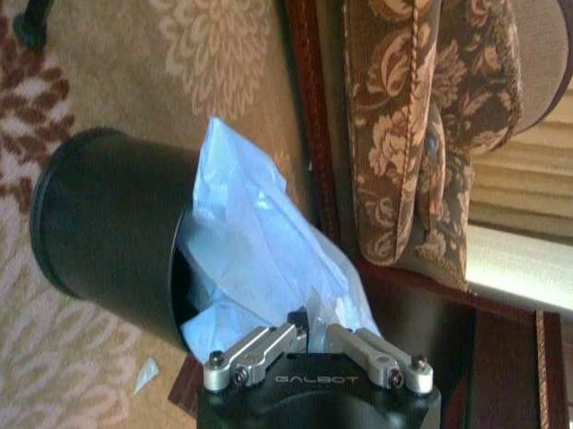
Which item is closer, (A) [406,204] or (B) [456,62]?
(A) [406,204]

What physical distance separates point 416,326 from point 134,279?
0.65 metres

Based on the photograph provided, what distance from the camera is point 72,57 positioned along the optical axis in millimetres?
458

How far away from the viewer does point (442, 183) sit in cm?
124.4

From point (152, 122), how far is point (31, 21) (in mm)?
223

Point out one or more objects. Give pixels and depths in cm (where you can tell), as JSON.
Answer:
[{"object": "bin", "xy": [112, 216], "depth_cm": 39.1}, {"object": "bag", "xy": [260, 244]}]

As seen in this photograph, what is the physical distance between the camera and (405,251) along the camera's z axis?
1347 mm

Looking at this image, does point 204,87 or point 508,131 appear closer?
point 204,87

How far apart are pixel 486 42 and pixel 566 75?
690 mm

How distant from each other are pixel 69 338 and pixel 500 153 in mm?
3097

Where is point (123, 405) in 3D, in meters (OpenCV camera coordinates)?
(-0.339, 0.298, 0.625)

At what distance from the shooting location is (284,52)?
1010mm

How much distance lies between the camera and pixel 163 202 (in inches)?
14.35

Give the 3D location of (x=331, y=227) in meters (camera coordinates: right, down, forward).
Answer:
(0.212, 0.046, 1.393)

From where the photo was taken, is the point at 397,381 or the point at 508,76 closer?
the point at 397,381

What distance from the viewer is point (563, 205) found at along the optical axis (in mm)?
2504

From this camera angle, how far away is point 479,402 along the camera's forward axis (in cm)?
63.3

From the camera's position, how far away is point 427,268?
1.33 m
